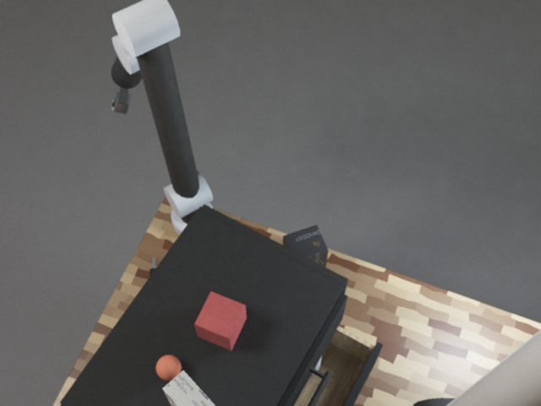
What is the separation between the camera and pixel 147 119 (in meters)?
2.66

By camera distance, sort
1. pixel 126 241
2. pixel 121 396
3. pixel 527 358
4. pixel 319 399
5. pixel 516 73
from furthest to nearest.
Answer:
pixel 516 73
pixel 126 241
pixel 319 399
pixel 121 396
pixel 527 358

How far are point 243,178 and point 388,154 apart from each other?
0.53m

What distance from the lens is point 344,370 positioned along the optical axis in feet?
4.63

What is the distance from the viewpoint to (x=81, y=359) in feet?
4.73

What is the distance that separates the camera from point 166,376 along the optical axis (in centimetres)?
111.8

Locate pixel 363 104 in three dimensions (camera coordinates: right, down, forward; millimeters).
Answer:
(344, -366, 2693)

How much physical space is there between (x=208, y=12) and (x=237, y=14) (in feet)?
0.38

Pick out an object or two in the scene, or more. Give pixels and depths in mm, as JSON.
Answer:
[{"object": "cube", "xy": [221, 320], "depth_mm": 1129}]

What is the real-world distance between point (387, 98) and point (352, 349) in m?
1.50

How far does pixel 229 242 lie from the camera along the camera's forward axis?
126.2 centimetres

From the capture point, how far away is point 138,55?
108.7 centimetres

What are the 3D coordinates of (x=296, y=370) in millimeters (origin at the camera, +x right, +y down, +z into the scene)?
(41, 265, 1153)

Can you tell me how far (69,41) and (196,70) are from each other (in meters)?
0.53

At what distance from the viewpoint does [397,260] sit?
238.5 cm

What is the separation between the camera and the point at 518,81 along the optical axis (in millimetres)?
2742

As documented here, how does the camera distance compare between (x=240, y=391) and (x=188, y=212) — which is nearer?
(x=240, y=391)

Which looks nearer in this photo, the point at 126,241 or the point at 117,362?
the point at 117,362
